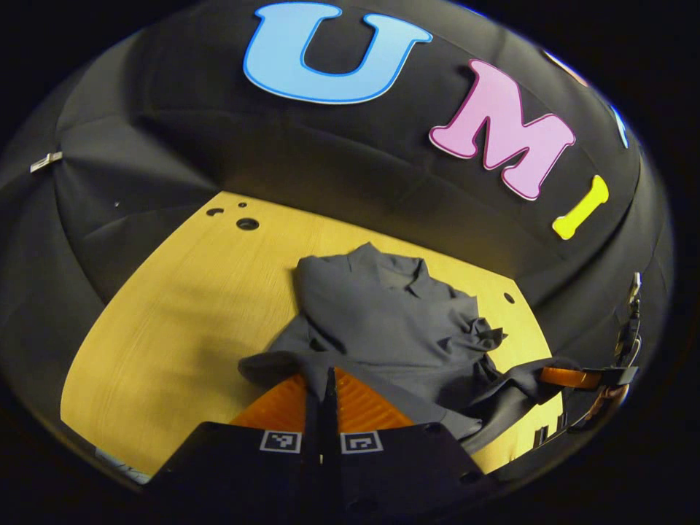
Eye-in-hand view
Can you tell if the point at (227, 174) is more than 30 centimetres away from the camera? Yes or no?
yes
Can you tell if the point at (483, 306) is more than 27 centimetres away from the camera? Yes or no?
yes
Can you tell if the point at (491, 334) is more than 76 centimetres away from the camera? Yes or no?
no
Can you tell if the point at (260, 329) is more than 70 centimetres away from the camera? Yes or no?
no
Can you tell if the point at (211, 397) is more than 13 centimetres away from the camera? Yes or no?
yes
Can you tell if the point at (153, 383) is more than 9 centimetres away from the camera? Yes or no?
yes
